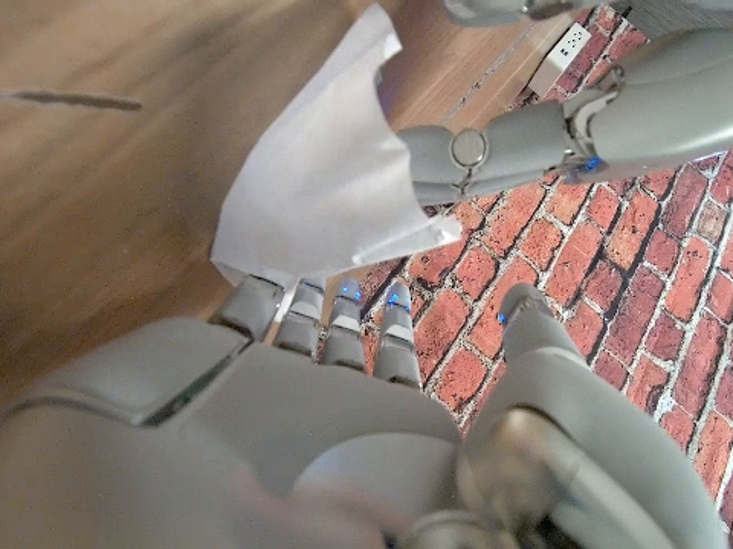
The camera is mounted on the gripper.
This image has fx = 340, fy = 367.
| farther from lens, the spot at pixel x=642, y=295 or the spot at pixel x=284, y=112 | the spot at pixel x=642, y=295 |
| spatial distance the spot at pixel x=710, y=314 to the spot at pixel x=284, y=112 | 827 millimeters |
| sensor-to-spot at pixel x=20, y=136 distance | 68 millimeters |
| deeper of the spot at pixel x=20, y=128 and the spot at pixel x=574, y=37 | the spot at pixel x=574, y=37 |
